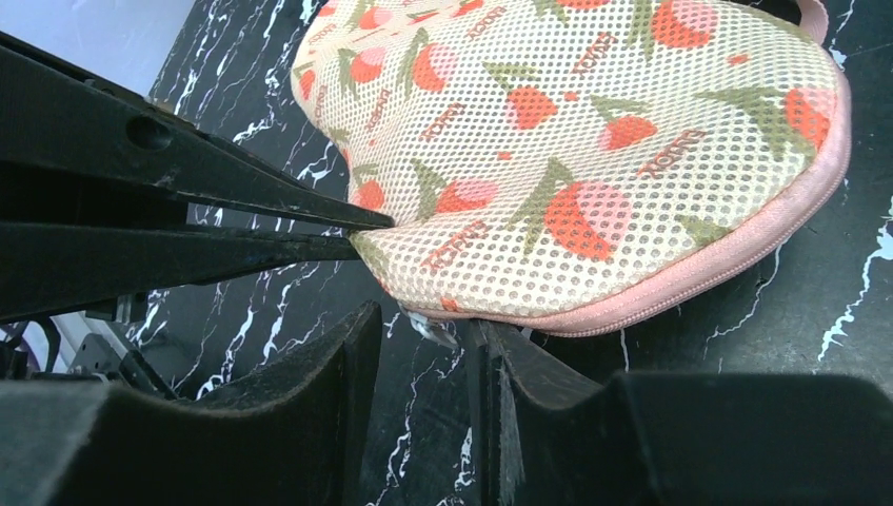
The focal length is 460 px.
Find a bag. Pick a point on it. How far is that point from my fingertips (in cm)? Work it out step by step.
Where the fingertips would meet: at (421, 310), depth ≈ 14.9 cm
Bag: at (593, 144), depth ≈ 15.0 cm
Ahead = object depth − fingertip depth = 15.0 − 14.9 = 0.1 cm
Right of the fingertips ≈ 5.6 cm
Down from the fingertips ≈ -5.4 cm
Straight-line distance = √(ahead² + right² + down²) = √(0.1² + 5.6² + (-5.4)²) = 7.8 cm
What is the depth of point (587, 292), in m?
0.11
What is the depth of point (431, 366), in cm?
24.6
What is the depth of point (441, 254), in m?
0.13
